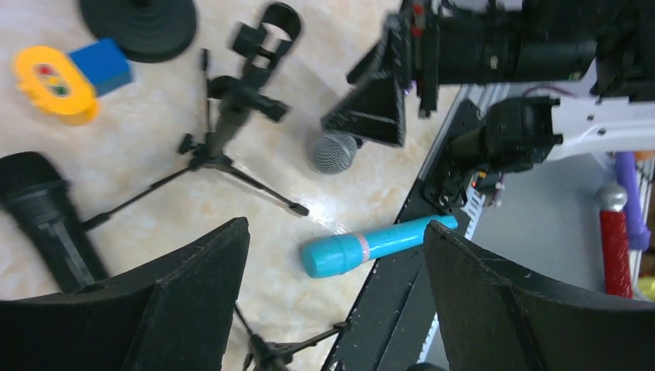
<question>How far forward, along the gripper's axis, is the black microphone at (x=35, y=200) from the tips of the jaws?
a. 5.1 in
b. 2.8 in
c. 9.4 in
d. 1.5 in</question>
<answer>b. 2.8 in</answer>
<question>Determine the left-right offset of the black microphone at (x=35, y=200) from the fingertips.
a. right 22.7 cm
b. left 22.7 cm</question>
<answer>b. left 22.7 cm</answer>
